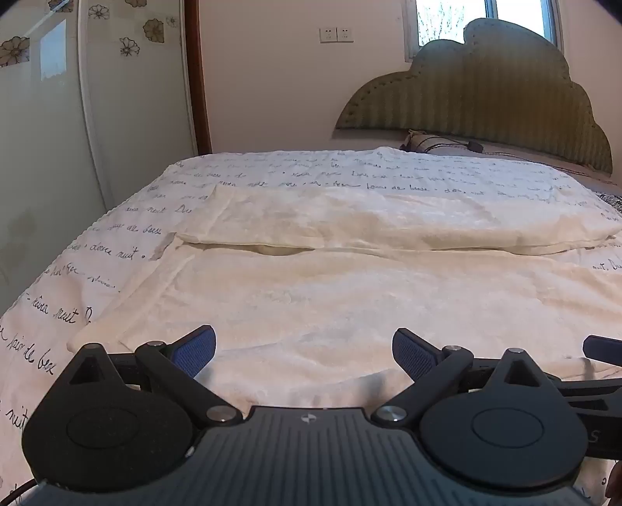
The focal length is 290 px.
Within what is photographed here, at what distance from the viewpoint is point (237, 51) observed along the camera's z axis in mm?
1278

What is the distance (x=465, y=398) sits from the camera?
62 mm

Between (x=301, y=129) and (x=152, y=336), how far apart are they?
1519mm

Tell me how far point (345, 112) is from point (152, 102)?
38.43 inches

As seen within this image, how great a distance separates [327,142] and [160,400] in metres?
1.636

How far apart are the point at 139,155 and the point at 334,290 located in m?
1.150

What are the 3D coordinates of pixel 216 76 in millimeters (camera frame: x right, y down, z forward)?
(-517, -1058, 1360)

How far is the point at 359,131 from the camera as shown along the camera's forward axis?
1.472 m

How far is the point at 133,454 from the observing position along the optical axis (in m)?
0.042

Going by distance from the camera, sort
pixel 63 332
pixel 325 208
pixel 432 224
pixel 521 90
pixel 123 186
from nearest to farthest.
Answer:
pixel 63 332 < pixel 432 224 < pixel 325 208 < pixel 123 186 < pixel 521 90

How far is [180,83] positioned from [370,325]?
1615 mm

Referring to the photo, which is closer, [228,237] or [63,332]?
[63,332]

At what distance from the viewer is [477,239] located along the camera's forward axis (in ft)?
1.027

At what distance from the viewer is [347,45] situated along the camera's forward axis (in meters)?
1.226

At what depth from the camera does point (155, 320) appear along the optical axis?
236 mm

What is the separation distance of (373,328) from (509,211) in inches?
13.51

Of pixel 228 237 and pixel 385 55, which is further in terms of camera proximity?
pixel 385 55

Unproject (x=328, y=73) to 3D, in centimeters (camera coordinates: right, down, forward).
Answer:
(11.6, -100.3, 132.1)

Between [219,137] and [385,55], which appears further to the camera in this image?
[219,137]

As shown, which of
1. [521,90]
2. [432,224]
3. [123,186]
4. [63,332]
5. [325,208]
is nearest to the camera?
[63,332]

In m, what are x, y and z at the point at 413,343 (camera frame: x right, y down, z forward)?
(0.045, 0.034, 0.113)

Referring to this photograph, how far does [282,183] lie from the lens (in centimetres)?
54.2

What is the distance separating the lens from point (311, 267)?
291 mm
